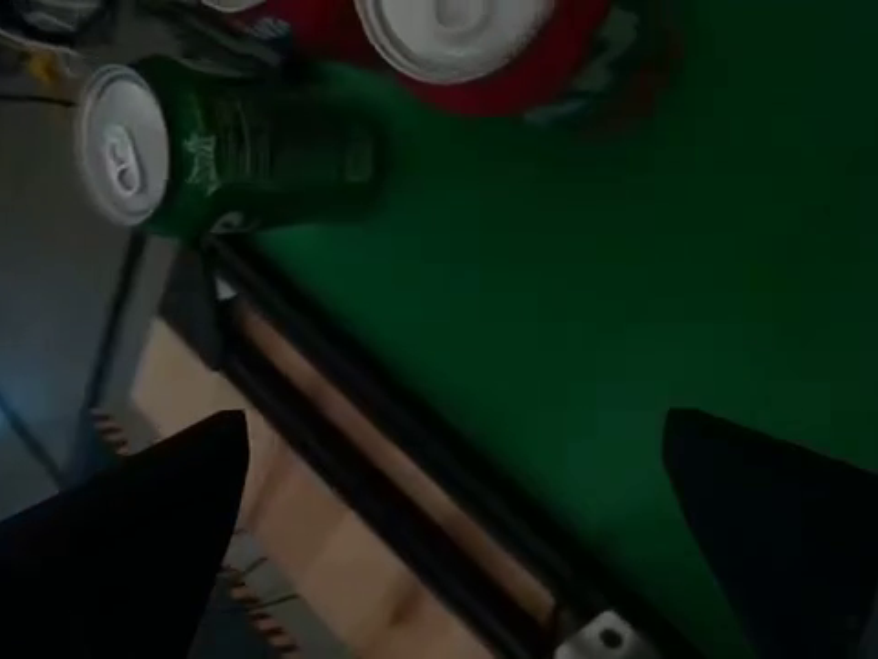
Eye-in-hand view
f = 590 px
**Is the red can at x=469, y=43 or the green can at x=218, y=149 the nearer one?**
the red can

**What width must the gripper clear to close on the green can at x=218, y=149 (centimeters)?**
5.7 cm

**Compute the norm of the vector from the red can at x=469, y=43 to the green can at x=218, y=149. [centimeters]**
10.7 cm

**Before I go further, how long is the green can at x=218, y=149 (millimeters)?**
134 mm

